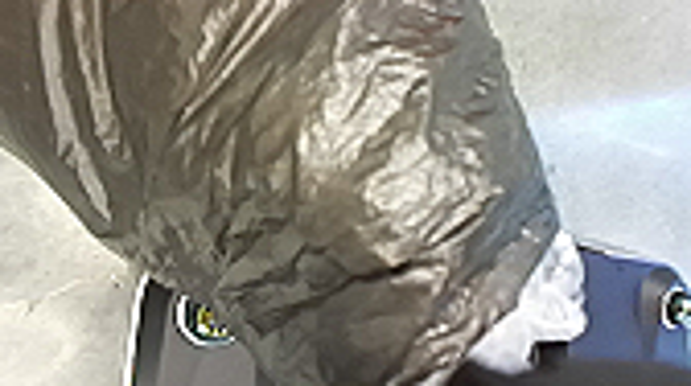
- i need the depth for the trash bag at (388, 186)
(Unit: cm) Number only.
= 12.6
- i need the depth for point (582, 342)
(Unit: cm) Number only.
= 43.3
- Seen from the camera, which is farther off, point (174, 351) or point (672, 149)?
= point (672, 149)
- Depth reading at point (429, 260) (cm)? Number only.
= 12.8
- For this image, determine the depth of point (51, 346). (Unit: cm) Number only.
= 50.7
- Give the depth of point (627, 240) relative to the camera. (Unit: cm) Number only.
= 94.1
